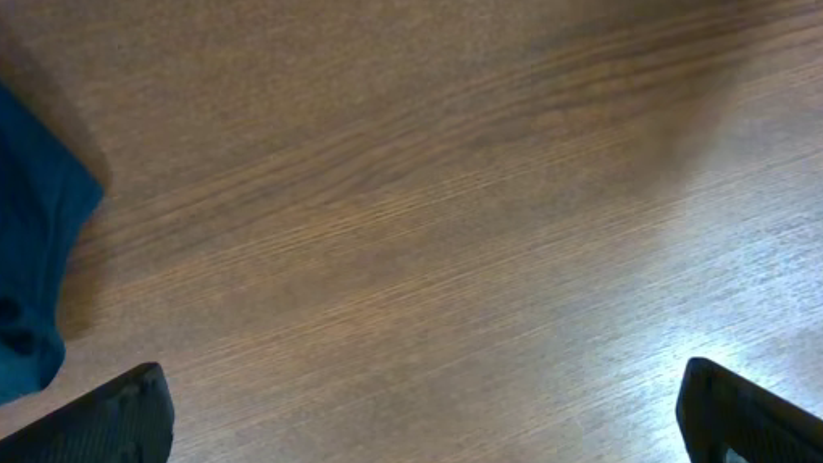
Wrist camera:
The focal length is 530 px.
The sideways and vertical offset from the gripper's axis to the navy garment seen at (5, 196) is 19.9 cm to the left and 3.2 cm down.
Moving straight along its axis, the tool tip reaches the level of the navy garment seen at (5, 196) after 14.9 cm.
